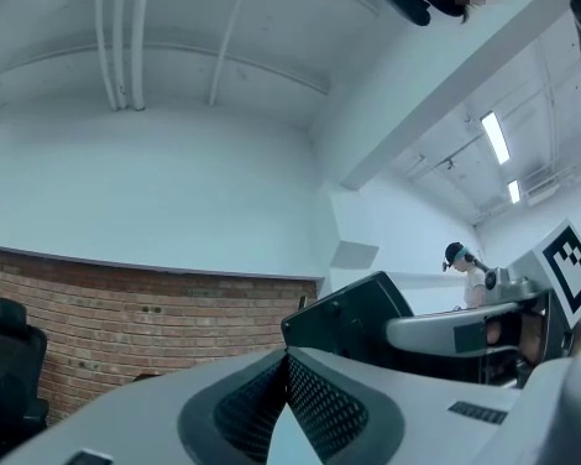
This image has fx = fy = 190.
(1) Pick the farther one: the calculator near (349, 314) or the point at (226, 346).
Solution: the point at (226, 346)
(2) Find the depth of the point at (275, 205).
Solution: 1.33 metres
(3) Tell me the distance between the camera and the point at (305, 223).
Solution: 1.38 metres
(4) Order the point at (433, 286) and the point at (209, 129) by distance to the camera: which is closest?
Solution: the point at (209, 129)
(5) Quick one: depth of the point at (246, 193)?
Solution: 1.27 metres
